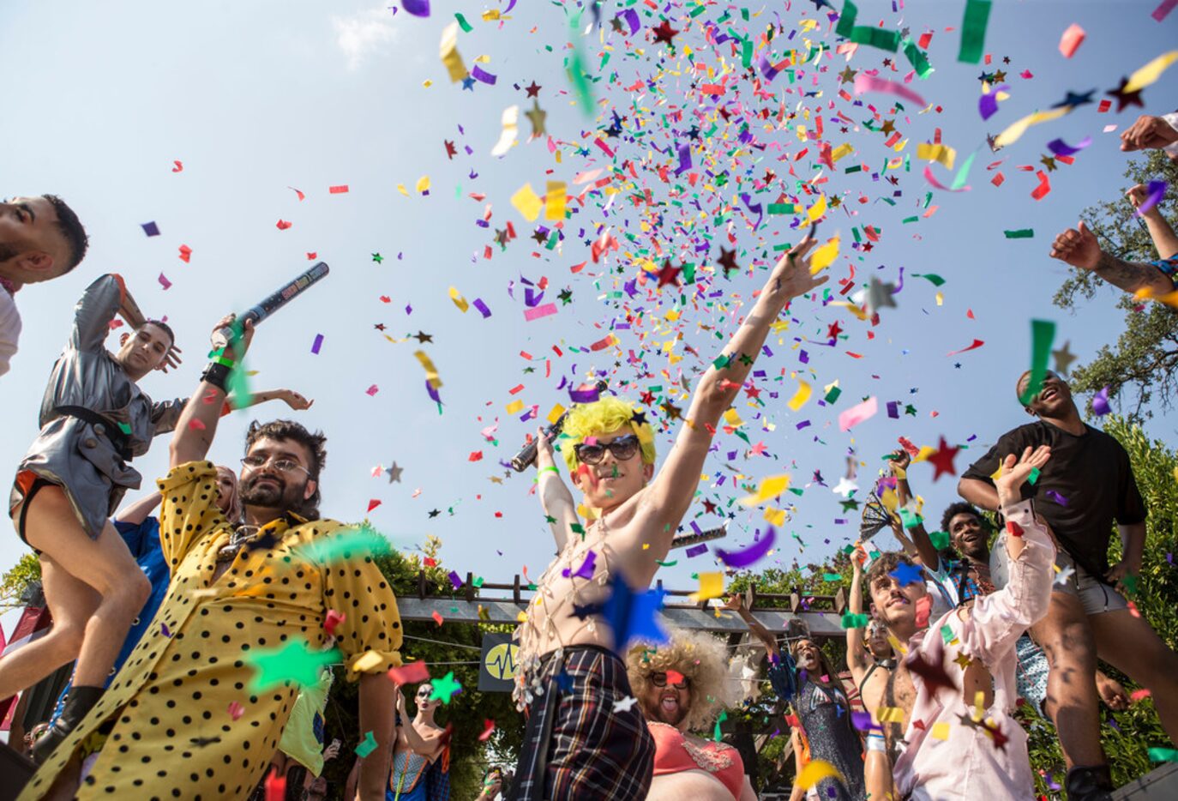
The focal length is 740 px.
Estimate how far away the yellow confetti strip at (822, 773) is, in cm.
285.9
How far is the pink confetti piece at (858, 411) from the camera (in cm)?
281.4
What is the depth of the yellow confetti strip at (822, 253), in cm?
224.4
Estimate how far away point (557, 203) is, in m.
2.568
